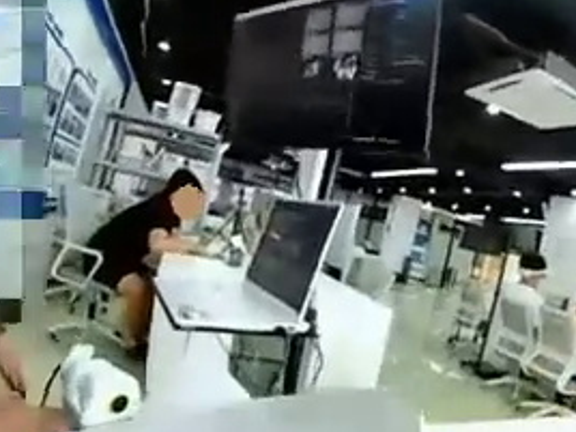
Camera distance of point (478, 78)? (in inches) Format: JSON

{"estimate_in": 135.9}

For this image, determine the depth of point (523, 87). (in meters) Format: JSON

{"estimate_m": 2.912}

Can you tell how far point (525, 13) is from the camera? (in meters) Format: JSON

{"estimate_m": 2.525}

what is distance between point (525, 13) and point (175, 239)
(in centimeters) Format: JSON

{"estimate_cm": 267.5}

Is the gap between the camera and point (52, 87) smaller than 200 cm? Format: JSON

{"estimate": false}

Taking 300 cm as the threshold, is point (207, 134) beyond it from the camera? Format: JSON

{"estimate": true}

